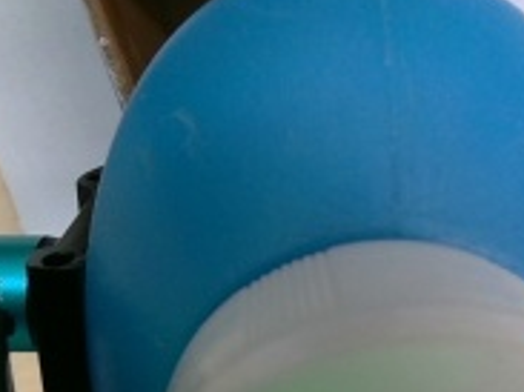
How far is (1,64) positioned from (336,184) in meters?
0.334

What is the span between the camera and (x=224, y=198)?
3.28 inches

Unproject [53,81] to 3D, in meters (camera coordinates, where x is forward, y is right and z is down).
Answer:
(0.366, -0.124, -0.068)

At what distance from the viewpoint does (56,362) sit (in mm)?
100

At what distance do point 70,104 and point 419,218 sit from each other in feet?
1.060

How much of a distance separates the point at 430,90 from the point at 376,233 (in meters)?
0.022

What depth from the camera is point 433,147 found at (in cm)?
8.4

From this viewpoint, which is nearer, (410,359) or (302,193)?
(410,359)

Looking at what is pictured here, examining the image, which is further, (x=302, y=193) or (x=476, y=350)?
(x=302, y=193)

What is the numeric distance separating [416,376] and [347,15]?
5.2cm

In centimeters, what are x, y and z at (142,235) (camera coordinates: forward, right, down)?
(8.8, -1.7, 0.6)

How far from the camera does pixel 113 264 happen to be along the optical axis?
0.297 feet

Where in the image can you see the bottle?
(353, 135)

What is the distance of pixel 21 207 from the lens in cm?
38.7

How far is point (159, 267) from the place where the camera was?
8.6 centimetres

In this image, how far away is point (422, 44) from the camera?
8.7 centimetres

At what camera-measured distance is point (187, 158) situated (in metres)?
0.086

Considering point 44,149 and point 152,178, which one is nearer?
point 152,178
